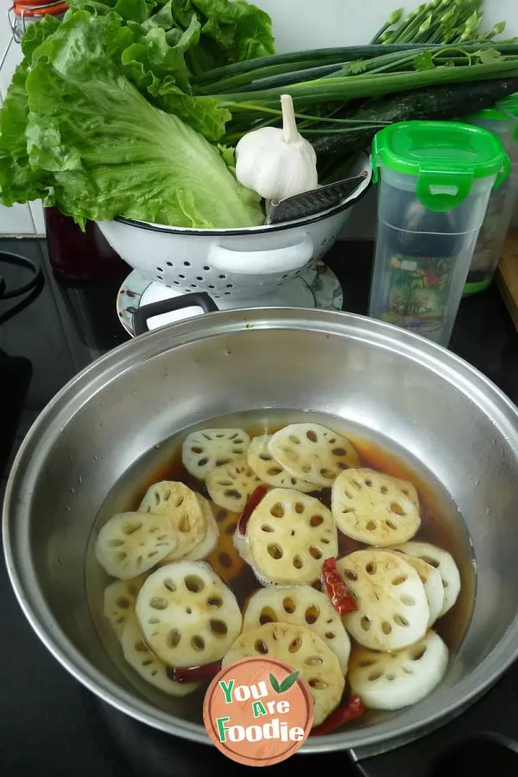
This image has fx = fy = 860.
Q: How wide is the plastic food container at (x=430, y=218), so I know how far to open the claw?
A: 82 millimeters
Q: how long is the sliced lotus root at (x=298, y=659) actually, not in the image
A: 72 millimeters
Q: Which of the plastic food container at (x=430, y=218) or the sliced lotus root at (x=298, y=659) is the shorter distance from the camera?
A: The sliced lotus root
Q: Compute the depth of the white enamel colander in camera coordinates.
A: 636 millimeters
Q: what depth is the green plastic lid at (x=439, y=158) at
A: 647 millimeters
